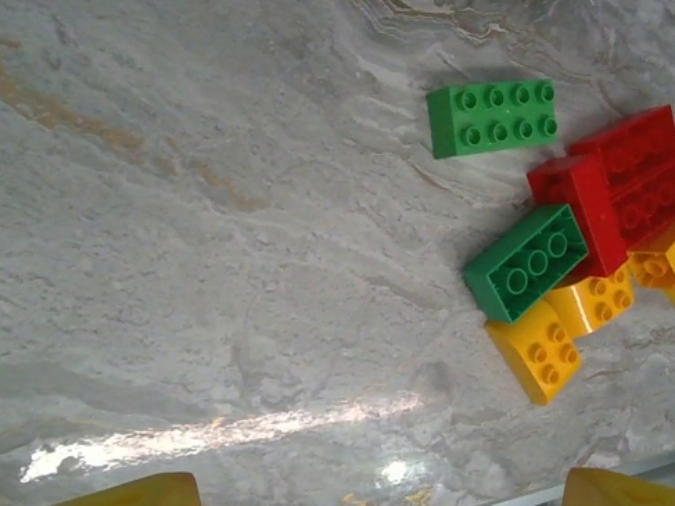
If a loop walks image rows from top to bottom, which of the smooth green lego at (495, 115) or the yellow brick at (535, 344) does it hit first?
the smooth green lego
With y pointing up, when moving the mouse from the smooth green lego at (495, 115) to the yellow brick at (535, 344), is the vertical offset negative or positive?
negative
